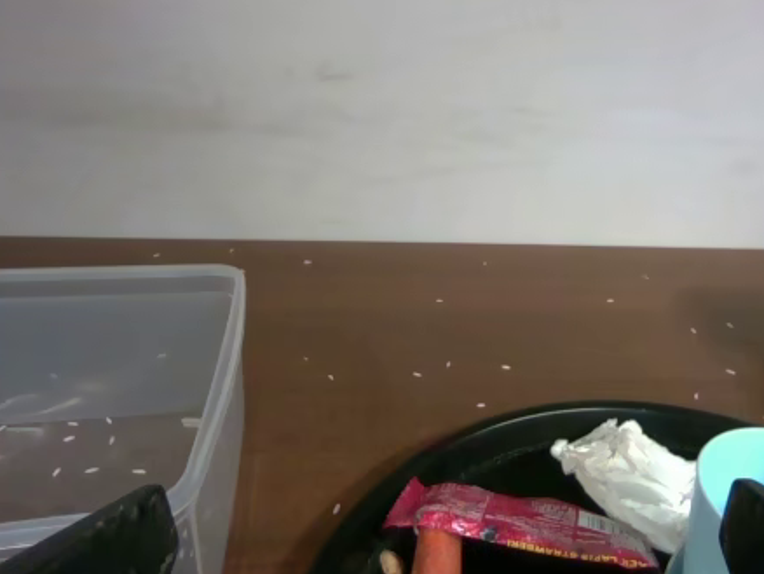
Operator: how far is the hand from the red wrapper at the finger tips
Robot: 18.6 cm
